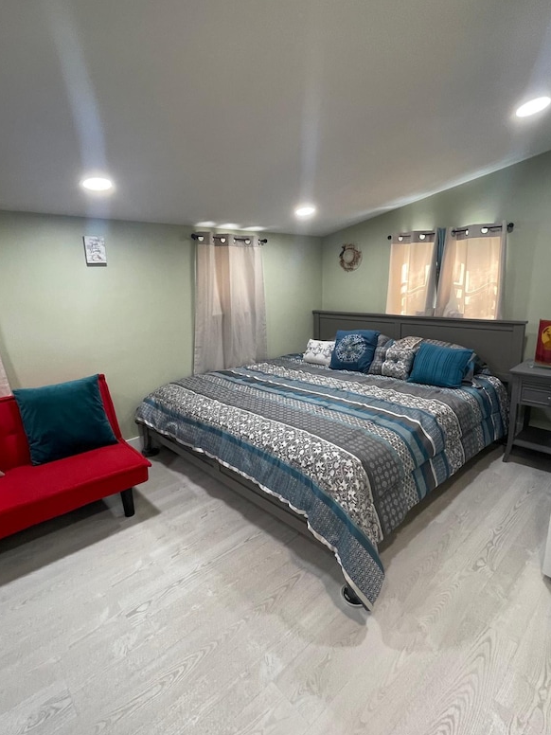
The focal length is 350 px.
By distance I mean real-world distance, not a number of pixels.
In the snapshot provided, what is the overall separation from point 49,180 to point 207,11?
1357 mm

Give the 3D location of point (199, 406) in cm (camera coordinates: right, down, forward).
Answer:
(-54, 27, 251)

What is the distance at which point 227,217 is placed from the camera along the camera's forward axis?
10.0ft

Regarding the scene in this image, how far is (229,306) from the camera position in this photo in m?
3.51

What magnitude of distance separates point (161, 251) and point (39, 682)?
280 cm

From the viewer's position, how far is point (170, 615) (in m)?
1.61

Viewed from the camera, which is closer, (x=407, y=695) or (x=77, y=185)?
(x=407, y=695)

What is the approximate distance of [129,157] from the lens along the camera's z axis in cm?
182

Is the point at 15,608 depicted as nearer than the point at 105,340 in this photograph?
Yes

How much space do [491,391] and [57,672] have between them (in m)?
3.10

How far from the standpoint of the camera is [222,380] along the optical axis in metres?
3.09

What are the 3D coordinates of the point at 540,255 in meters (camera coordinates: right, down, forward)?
(2.19, -0.93, 2.89)

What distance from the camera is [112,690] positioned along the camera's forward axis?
1319 mm

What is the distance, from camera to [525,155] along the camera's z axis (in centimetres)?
271

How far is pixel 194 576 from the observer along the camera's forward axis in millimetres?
1809

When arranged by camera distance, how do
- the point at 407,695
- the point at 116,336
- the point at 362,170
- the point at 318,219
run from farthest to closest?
the point at 318,219 > the point at 116,336 > the point at 362,170 > the point at 407,695

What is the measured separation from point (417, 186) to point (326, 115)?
156cm

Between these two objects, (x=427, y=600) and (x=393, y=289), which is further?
(x=393, y=289)

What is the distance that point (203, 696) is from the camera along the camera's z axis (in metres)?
1.29

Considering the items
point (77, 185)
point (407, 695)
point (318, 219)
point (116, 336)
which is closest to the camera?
point (407, 695)

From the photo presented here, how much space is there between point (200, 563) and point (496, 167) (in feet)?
11.9

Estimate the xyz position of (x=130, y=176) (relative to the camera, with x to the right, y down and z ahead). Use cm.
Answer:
(-85, -113, 203)

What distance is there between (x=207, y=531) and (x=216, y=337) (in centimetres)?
188
